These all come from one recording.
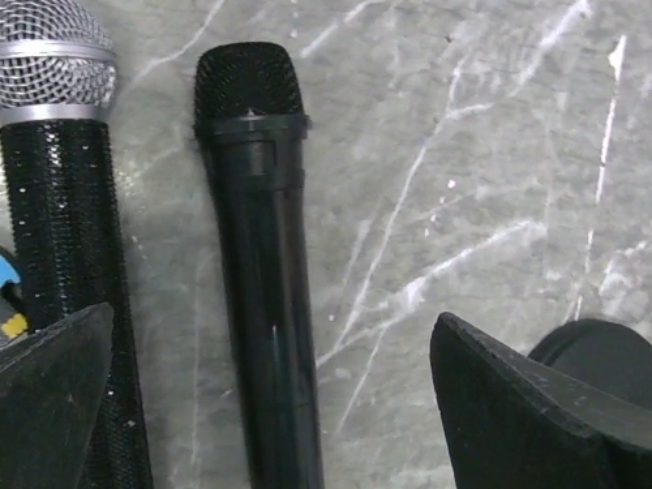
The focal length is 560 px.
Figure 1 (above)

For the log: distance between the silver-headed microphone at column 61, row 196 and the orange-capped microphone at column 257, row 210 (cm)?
7.2 cm
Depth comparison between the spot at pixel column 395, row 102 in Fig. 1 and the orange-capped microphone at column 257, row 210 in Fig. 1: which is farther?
The spot at pixel column 395, row 102 in Fig. 1
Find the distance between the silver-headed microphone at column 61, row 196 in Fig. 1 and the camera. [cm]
19.4 cm
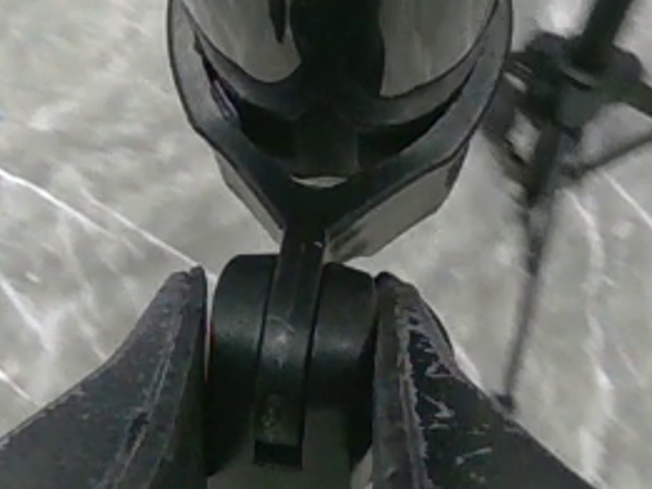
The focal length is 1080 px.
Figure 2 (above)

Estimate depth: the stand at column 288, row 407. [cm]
10.2 cm
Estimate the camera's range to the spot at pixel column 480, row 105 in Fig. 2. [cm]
14.0 cm
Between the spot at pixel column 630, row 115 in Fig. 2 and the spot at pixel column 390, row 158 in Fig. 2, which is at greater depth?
The spot at pixel column 630, row 115 in Fig. 2
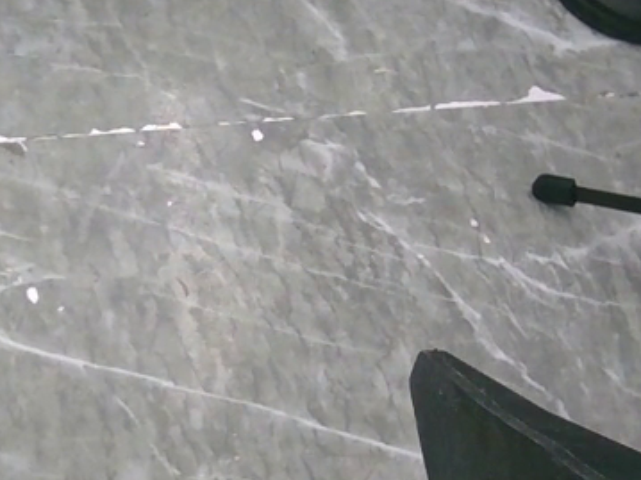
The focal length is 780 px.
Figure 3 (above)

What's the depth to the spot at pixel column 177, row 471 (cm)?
34.3 cm
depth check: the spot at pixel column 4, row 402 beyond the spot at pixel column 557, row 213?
No
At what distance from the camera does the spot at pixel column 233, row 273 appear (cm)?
38.2 cm
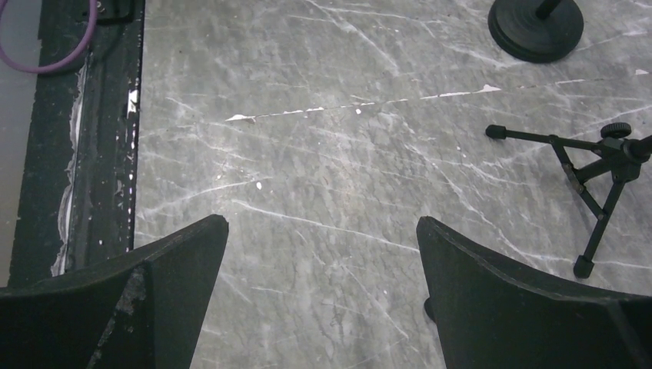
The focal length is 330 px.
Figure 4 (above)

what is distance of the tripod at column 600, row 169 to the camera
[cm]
31.7 cm
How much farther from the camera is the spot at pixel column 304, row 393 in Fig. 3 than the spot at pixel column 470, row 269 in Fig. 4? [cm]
27.5 cm
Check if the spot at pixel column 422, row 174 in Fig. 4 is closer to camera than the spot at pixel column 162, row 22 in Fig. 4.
Yes
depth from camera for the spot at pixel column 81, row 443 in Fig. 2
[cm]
9.0 cm
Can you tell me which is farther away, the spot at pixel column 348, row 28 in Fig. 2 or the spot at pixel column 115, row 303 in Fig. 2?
The spot at pixel column 115, row 303 in Fig. 2
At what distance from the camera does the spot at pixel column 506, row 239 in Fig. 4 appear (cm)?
34.8 cm
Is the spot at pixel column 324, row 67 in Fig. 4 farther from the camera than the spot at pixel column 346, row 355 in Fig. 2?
Yes
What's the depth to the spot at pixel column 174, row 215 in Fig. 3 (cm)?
38.7 cm
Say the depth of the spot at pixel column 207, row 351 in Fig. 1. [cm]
25.8 cm
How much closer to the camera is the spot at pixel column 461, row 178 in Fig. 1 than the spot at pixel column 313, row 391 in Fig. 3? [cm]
6.5 cm
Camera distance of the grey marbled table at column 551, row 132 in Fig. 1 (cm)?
32.5 cm
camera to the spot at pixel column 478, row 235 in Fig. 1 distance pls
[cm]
31.0 cm
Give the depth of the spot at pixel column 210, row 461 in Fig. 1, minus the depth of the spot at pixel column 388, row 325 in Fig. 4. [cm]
-6.2 cm
